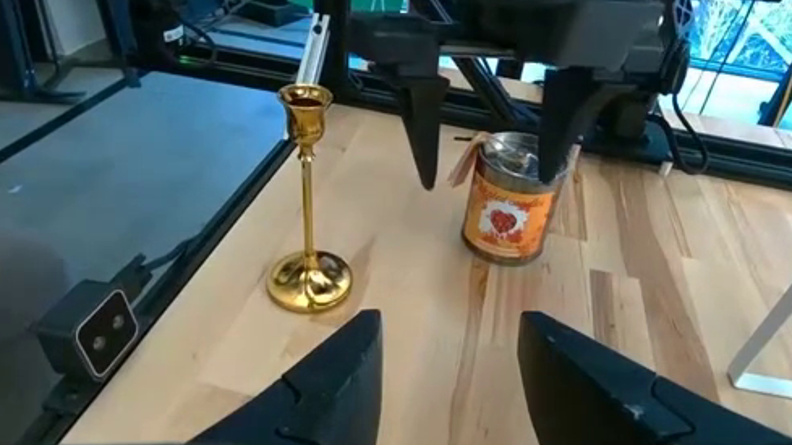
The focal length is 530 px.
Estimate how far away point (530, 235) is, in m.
0.440
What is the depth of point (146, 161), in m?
1.981
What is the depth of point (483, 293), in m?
0.431
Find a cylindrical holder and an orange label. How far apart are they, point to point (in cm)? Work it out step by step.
Cylindrical holder: at (311, 277), depth ≈ 40.7 cm
Orange label: at (506, 216), depth ≈ 42.9 cm
Offset across the image ≈ 16.2 cm
Depth offset = 42.9 - 40.7 = 2.2 cm
Straight-line distance = √(offset across the image² + depth offset²) = √(16.2² + 2.2²) = 16.3 cm
